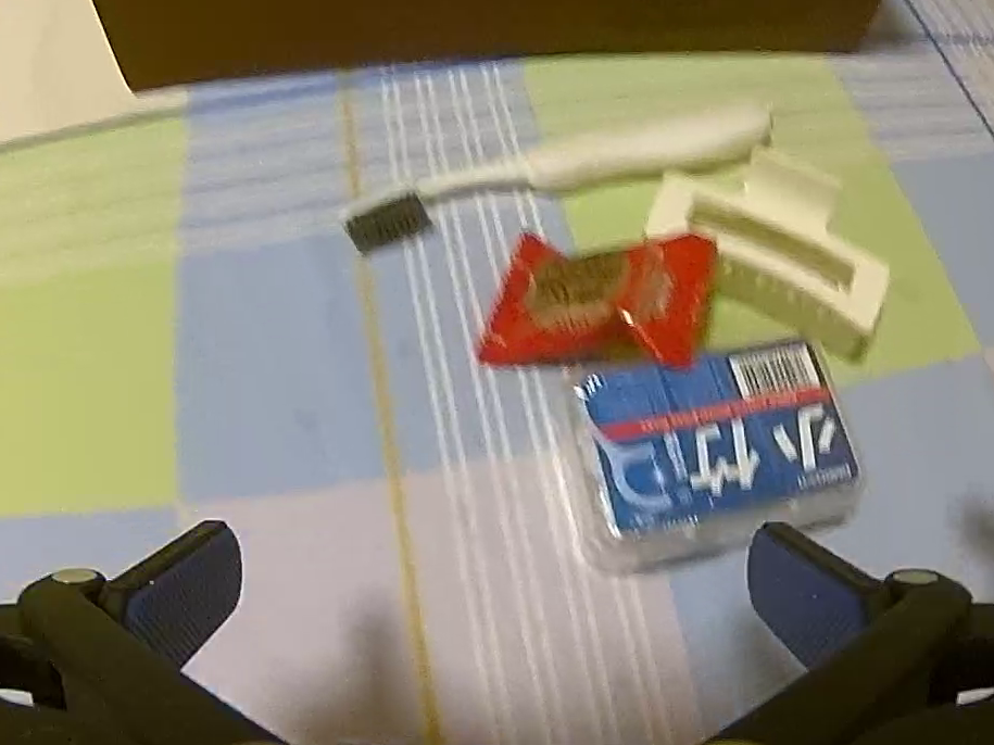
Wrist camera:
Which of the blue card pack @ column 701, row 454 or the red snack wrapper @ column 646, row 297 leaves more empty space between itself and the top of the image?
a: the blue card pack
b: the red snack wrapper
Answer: a
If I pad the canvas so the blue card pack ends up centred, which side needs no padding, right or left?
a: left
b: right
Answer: a
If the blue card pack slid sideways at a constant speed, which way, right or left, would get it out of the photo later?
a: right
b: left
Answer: b
